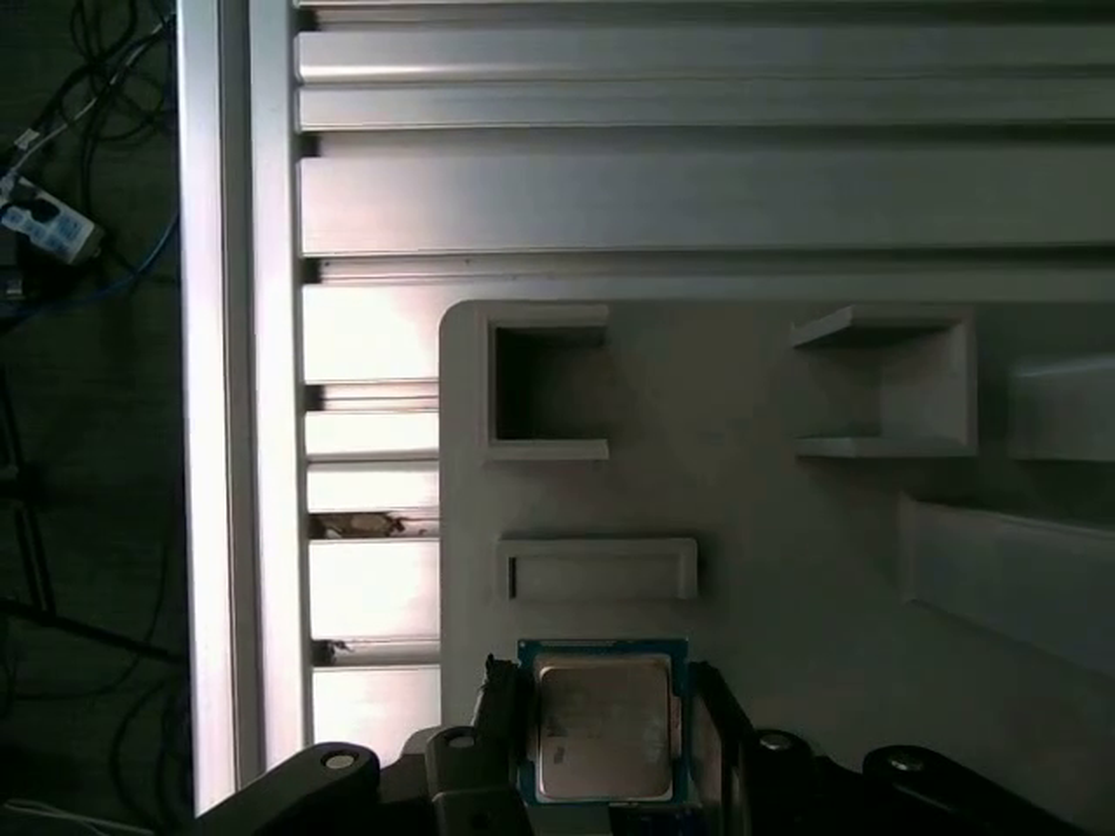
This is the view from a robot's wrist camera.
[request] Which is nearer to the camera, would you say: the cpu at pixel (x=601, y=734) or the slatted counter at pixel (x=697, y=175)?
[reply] The cpu
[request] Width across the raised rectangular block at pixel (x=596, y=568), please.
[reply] 1.9 centimeters
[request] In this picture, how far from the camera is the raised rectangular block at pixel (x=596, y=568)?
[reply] 19.9 centimeters
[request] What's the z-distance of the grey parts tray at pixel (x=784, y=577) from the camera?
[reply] 21.0 centimeters
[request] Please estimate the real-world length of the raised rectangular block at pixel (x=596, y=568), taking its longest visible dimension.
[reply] 5.7 centimeters
